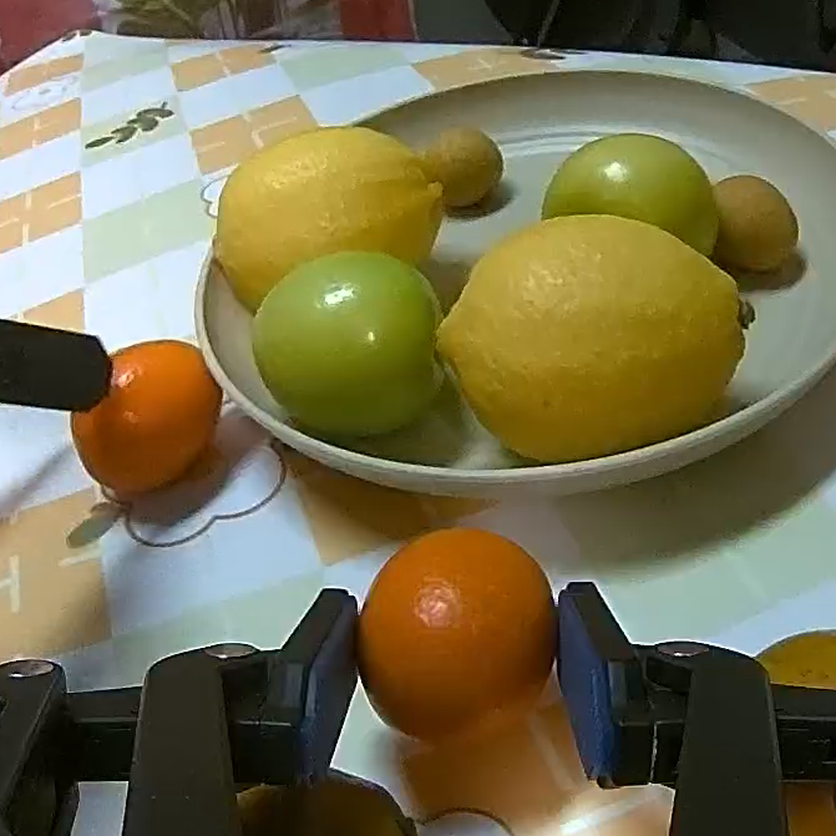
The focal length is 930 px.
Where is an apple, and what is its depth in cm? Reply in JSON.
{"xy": [627, 175], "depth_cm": 22.9}
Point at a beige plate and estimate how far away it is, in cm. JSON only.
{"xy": [807, 315], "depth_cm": 23.4}
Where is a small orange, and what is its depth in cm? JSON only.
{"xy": [150, 427], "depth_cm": 22.6}
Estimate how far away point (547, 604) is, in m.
0.144
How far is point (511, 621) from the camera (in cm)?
13.7
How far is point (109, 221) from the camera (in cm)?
36.4
